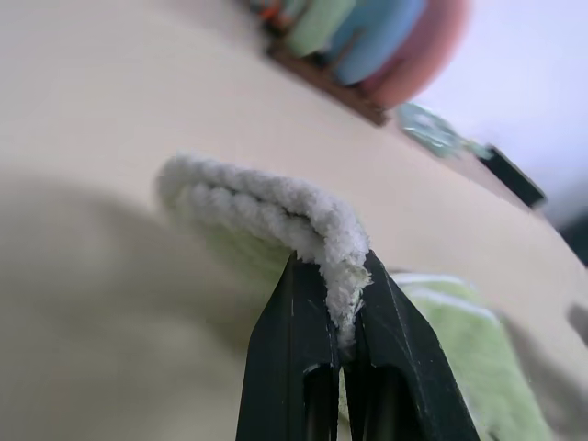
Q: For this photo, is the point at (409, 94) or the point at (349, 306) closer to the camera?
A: The point at (349, 306), it seems.
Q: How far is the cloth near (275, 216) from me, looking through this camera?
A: The cloth near (275, 216) sits about 8 centimetres away.
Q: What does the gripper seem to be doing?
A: Picking up or folding a cloth
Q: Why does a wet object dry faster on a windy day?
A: Wind carries away the moist air near the object, so water evaporates more quickly.
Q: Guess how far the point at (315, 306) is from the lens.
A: Somewhere near 6 centimetres.
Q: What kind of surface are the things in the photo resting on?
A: They are on a plain, pale, beige-looking flat surface, like a tabletop.
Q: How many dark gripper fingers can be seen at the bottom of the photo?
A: There are two dark gripper fingers.
